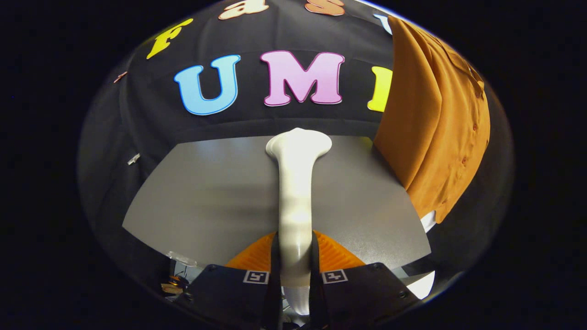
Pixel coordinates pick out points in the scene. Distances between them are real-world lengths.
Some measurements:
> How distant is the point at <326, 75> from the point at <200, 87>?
About 56.8 centimeters
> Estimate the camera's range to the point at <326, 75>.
About 53.0 centimeters
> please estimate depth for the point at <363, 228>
About 16.8 centimeters
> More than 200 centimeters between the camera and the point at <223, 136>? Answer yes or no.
No
